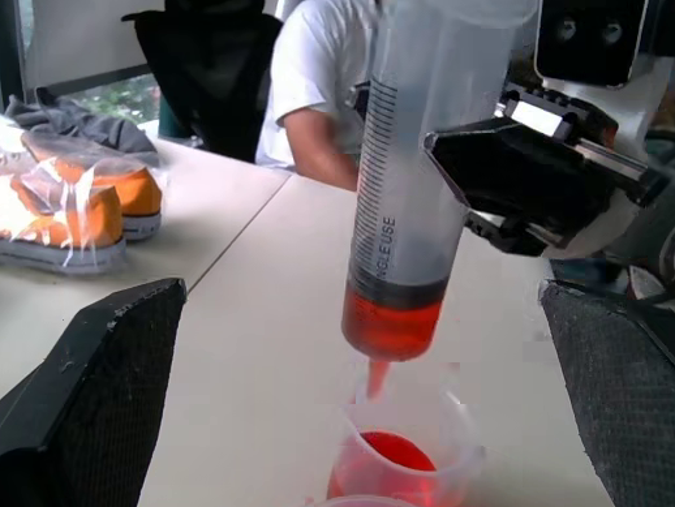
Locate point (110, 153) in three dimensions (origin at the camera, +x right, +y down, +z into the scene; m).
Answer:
(-0.226, -0.100, 0.503)

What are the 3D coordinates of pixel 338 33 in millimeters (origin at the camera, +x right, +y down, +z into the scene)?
(1, -400, 936)

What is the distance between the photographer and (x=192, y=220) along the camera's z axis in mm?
597

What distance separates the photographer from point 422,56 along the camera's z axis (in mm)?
160

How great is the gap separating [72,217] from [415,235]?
374 mm

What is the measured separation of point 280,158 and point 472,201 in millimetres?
815

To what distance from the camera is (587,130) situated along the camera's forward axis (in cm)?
18.5

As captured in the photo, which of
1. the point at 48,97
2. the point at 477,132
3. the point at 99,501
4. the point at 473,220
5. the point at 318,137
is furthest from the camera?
the point at 318,137

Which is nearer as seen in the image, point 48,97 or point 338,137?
point 48,97

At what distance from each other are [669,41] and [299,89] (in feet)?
2.613

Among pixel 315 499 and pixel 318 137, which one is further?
pixel 318 137

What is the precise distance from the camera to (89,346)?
0.068 m

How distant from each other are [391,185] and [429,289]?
0.049 meters

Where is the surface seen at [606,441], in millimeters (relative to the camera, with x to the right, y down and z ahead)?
(41, 29, 80)

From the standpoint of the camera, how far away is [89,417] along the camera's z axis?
6.3 cm

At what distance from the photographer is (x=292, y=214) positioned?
0.672 m

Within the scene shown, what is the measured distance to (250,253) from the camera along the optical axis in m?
0.566

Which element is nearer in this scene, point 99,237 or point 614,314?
point 614,314

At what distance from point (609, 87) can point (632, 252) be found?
0.345 ft

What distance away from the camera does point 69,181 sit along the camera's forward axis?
45.9cm

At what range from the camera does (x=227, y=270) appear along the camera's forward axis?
53.0cm

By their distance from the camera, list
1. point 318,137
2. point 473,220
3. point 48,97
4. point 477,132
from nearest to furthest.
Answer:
point 477,132, point 473,220, point 48,97, point 318,137

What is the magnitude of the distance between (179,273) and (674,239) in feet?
1.342
